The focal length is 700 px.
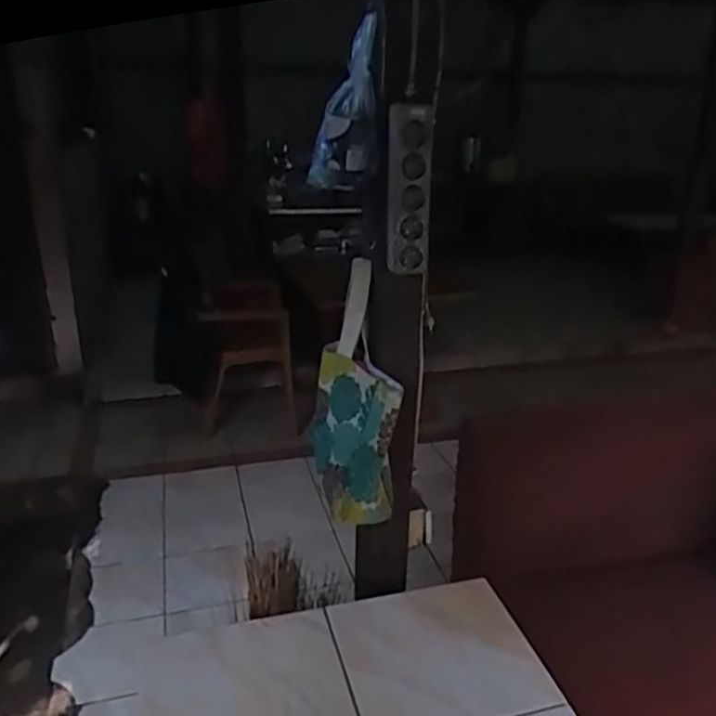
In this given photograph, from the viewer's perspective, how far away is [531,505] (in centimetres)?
189.0

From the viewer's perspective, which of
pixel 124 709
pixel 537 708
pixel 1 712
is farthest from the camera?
pixel 1 712

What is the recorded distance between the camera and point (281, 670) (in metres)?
1.09

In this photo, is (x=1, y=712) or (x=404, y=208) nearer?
(x=404, y=208)

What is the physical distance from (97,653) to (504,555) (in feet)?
3.68

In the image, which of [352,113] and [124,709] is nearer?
[352,113]

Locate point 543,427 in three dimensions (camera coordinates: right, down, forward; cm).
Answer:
(53.7, 20.1, 198.9)

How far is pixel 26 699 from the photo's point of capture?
6.305ft

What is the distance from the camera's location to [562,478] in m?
1.91

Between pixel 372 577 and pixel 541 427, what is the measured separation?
0.92 metres

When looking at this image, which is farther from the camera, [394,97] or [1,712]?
[1,712]

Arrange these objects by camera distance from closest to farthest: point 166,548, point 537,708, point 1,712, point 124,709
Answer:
1. point 537,708
2. point 124,709
3. point 1,712
4. point 166,548

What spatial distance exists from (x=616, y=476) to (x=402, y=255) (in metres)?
1.22

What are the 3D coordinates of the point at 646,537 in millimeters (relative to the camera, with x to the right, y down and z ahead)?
(774, 480, 1826)

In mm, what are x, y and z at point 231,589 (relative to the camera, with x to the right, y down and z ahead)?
(-375, 689, 2070)

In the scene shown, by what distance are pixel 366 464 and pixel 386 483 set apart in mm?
59

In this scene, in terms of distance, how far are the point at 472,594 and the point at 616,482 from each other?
36.50 inches

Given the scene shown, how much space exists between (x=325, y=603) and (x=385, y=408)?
372mm

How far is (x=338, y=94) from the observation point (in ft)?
3.39

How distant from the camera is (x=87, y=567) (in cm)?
231.1

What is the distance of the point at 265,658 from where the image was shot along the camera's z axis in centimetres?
109.9

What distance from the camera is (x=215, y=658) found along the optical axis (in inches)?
42.73

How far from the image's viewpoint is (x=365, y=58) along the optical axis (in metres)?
1.05
